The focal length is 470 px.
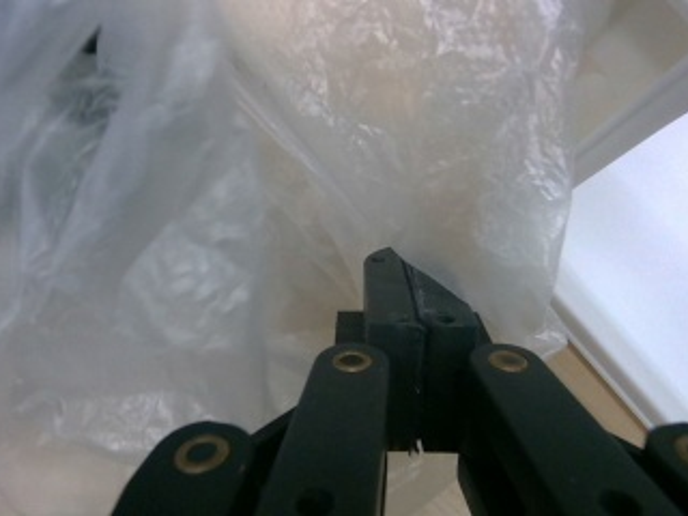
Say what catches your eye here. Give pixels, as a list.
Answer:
- film (282, 162)

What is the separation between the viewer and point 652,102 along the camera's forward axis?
7.0 centimetres

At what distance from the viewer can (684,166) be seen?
0.482 feet

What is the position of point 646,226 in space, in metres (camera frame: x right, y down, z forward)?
(0.095, -0.010, 0.143)

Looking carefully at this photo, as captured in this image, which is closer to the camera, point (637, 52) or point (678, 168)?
point (637, 52)

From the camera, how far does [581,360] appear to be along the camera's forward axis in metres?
0.14

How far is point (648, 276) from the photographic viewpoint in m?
0.14

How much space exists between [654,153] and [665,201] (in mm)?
16

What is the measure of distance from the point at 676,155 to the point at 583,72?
0.301ft

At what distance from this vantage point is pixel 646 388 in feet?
0.45

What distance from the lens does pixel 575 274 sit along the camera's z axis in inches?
5.42

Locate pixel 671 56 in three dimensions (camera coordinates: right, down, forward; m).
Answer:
(0.048, -0.029, 0.066)

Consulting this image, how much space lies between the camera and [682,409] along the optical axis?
13.6 cm

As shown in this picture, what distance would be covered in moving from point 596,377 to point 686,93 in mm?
94

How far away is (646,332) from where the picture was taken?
0.14 meters

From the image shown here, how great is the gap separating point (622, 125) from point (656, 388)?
9.8 centimetres
